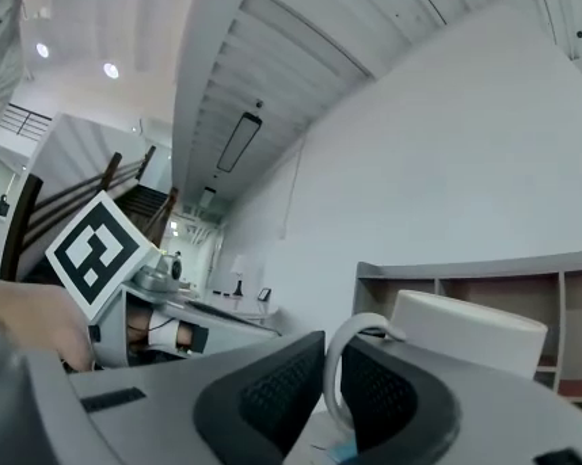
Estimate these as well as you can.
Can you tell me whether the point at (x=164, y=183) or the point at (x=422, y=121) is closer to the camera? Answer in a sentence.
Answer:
Checking the point at (x=164, y=183) against the point at (x=422, y=121), the one with less depth is the point at (x=422, y=121).
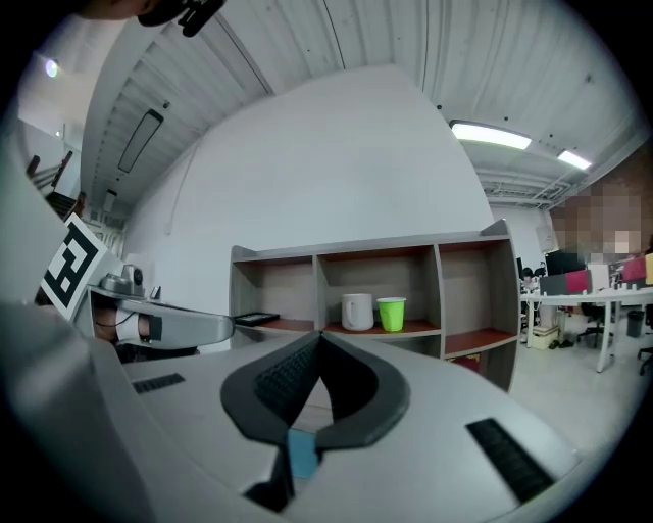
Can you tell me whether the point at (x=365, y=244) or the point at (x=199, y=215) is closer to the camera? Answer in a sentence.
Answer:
Checking the point at (x=365, y=244) against the point at (x=199, y=215), the one with less depth is the point at (x=365, y=244).
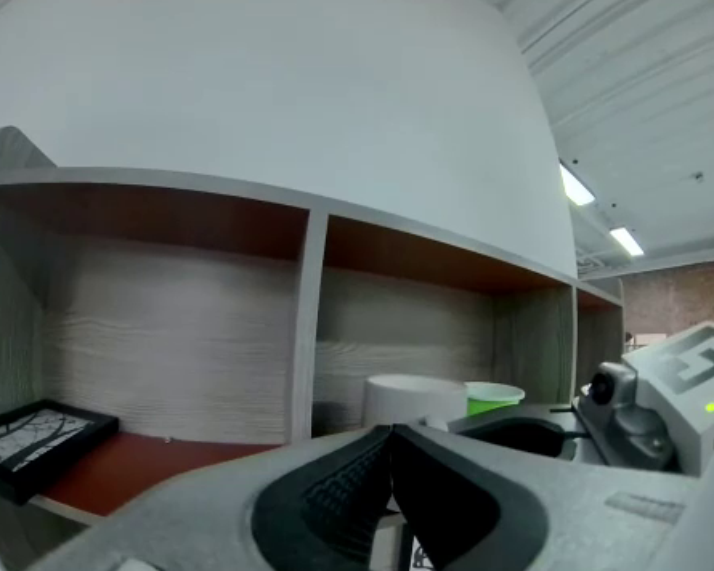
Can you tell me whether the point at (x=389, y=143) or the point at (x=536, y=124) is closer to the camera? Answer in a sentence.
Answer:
Checking the point at (x=389, y=143) against the point at (x=536, y=124), the one with less depth is the point at (x=389, y=143).
